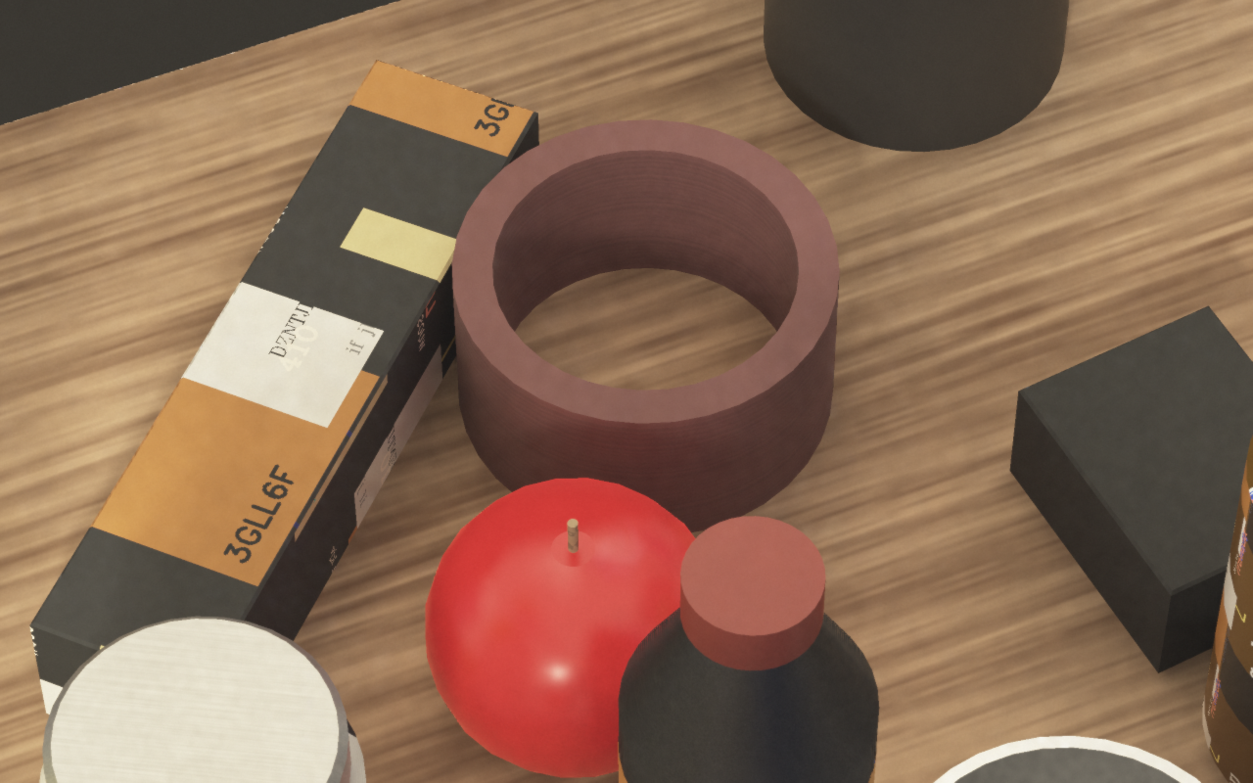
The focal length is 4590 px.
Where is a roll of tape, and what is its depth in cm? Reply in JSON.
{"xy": [657, 223], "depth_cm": 118.3}
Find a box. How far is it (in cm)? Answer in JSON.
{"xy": [1145, 475], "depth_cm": 111.4}
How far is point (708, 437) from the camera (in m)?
1.117
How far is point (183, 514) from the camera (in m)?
1.102
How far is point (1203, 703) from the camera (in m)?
1.106
